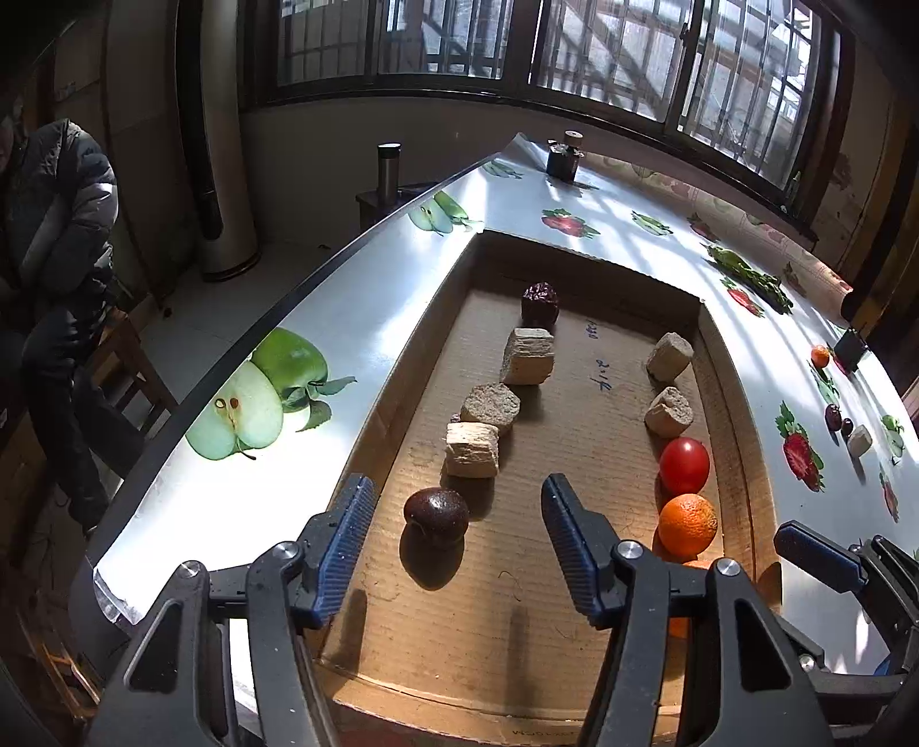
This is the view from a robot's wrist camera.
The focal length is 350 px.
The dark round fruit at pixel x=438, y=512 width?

0.025 m

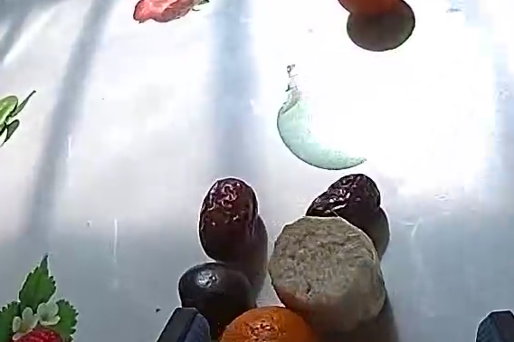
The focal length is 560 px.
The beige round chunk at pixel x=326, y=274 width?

0.030 m

